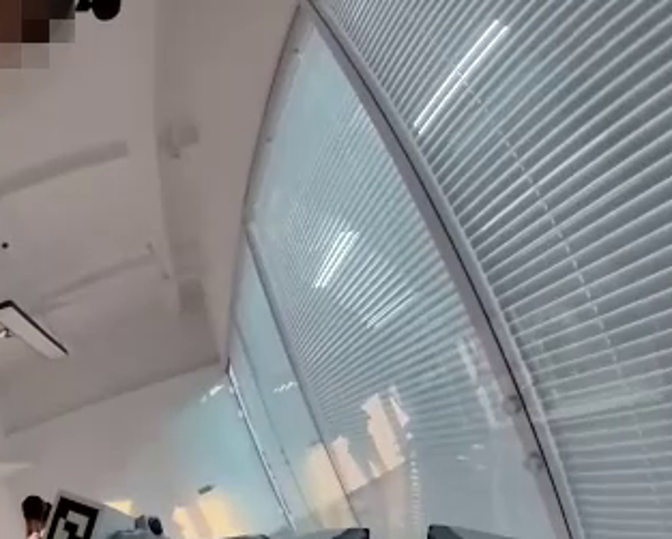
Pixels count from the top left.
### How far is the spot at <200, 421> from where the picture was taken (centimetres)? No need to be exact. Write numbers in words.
three hundred eighty-eight centimetres

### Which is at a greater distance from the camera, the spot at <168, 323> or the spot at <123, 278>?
the spot at <168, 323>

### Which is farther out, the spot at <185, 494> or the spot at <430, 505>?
the spot at <185, 494>

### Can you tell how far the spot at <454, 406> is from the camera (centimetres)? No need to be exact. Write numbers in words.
sixty centimetres

